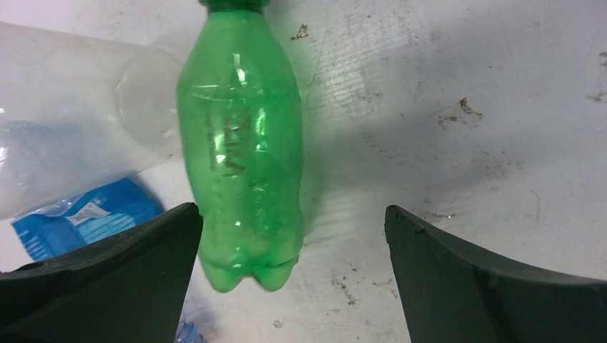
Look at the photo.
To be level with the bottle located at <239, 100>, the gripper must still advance 2.7 centimeters.
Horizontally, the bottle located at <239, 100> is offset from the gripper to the left.
